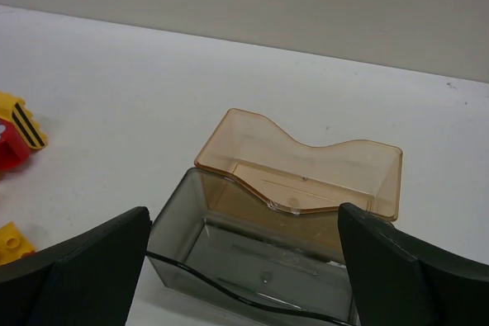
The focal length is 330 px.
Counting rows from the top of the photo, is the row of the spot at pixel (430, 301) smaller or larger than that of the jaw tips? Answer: larger
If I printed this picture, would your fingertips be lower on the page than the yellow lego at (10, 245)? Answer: no
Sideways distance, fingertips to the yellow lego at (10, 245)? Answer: 18.6 centimetres to the left
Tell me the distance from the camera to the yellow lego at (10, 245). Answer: 25.2 centimetres
